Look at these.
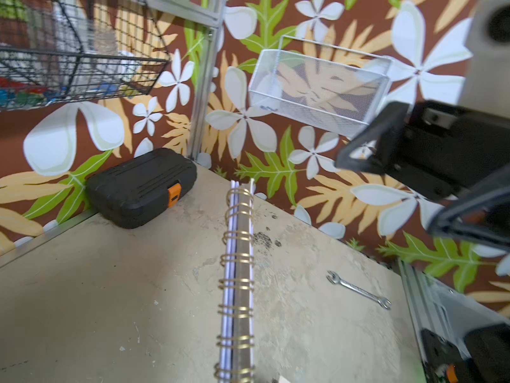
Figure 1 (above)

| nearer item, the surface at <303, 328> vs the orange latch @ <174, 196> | the surface at <303, 328> |
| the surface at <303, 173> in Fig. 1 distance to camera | 62.5 centimeters |
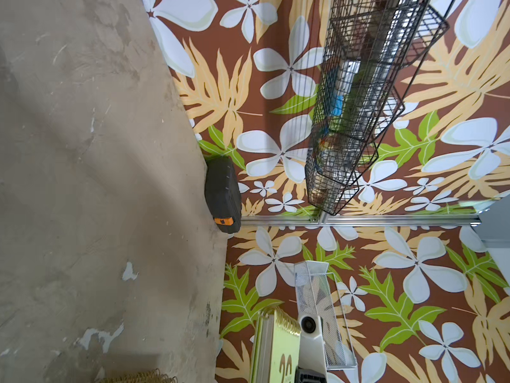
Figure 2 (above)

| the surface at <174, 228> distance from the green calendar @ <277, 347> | 26.5 centimeters |
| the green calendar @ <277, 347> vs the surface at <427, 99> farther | the surface at <427, 99> |
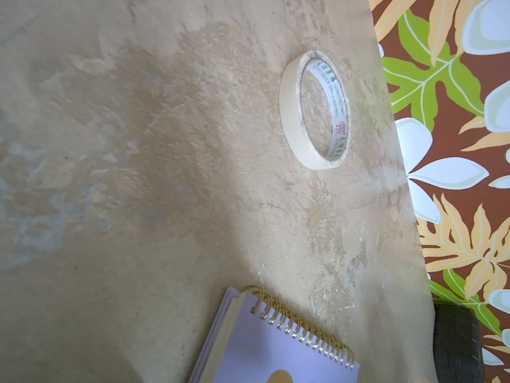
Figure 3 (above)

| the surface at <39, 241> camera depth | 6.6 centimeters |
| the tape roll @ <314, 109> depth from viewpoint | 20.1 centimeters |
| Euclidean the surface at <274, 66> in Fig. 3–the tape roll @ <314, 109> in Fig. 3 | 5.7 centimeters |
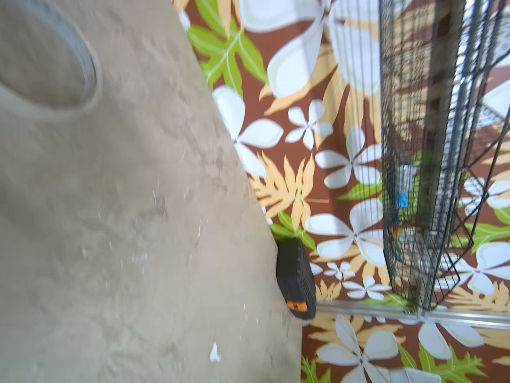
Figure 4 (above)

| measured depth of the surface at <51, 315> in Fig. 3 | 6.8 centimeters |
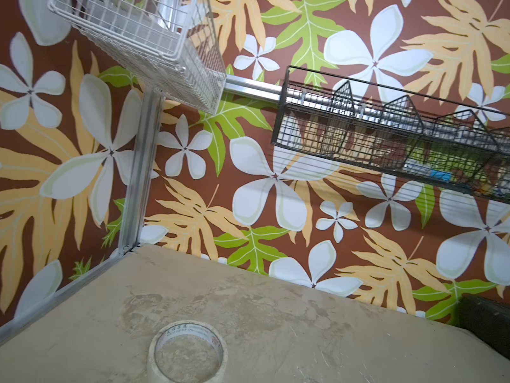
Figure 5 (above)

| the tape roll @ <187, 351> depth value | 21.4 centimeters |
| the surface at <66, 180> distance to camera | 26.0 centimeters |
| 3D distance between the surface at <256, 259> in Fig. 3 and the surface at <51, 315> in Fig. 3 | 10.0 centimeters |
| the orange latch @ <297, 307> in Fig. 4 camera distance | 67.0 centimeters |
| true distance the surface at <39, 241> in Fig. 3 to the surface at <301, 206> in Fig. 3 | 15.7 centimeters |
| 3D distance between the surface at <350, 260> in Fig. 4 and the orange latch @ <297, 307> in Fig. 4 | 21.6 centimeters |
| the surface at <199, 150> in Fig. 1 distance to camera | 74.4 centimeters |
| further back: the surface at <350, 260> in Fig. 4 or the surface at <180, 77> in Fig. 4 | the surface at <350, 260> in Fig. 4 |
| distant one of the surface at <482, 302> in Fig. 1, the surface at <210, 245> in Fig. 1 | the surface at <482, 302> in Fig. 1 |
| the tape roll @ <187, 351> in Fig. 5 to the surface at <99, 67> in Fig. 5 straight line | 34.5 centimeters |
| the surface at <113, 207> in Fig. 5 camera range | 38.2 centimeters |
